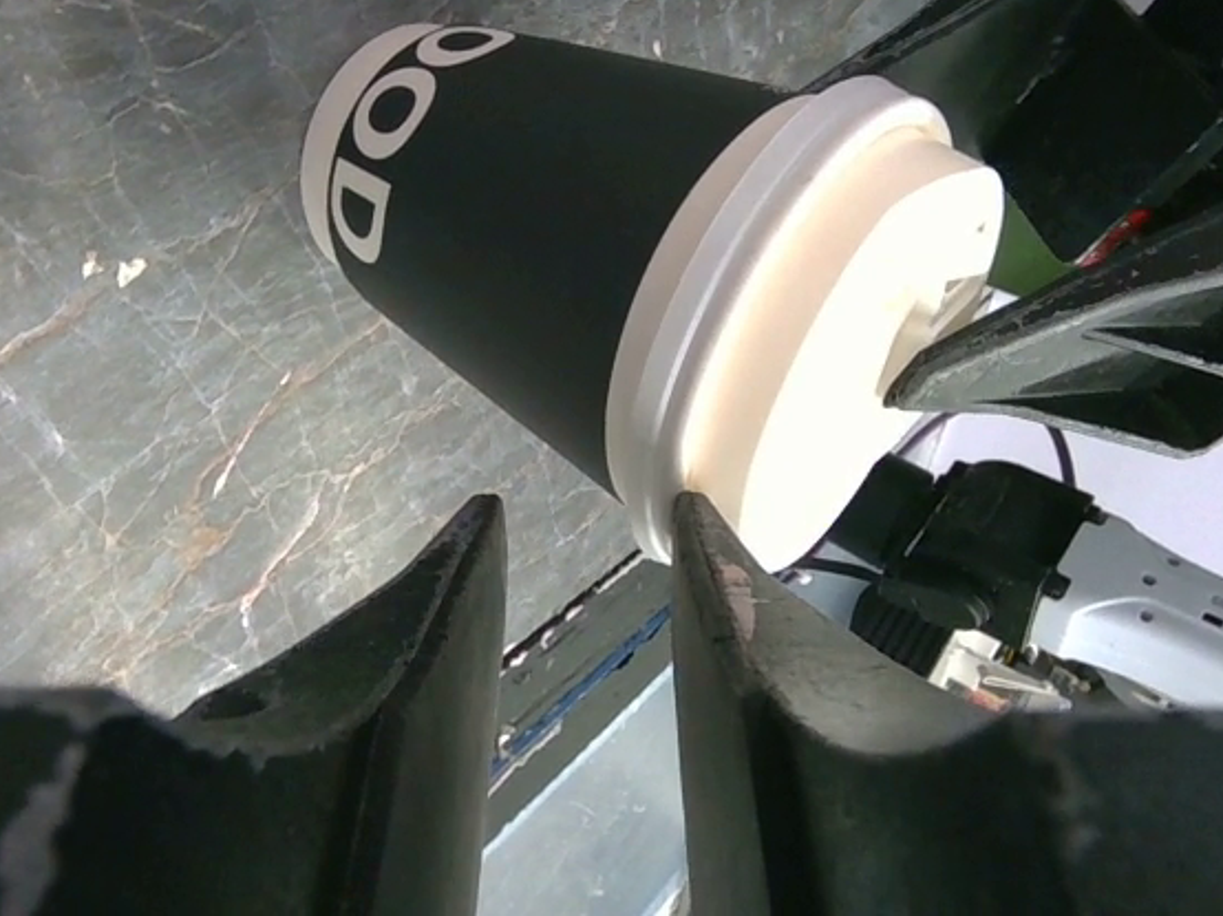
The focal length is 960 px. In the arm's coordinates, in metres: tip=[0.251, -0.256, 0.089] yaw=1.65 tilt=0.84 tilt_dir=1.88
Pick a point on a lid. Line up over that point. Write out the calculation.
Lid: at (833, 345)
Where the gripper would land: (248, 284)
Offset right in the image ~ 0.032 m
Offset up in the image ~ 0.025 m (as if seen from straight overhead; perspective puts the point's pixel below the landing spot)
Image right, in the arm's axes = (cos(yaw), sin(yaw)) = (cos(1.65), sin(1.65)) = (-0.079, 0.997)
Image up, in the arm's axes = (-sin(yaw), cos(yaw)) = (-0.997, -0.079)
Move = offset right * image right + offset up * image up = 0.032 * (-0.079, 0.997) + 0.025 * (-0.997, -0.079) = (-0.027, 0.030) m
Target = tip + move = (0.251, -0.256) + (-0.027, 0.030) = (0.224, -0.226) m
Distance to move = sqrt((-0.027)**2 + 0.030**2) = 0.040 m
Lined up before moving (within 0.02 m)? 0.040 >= 0.02, so no
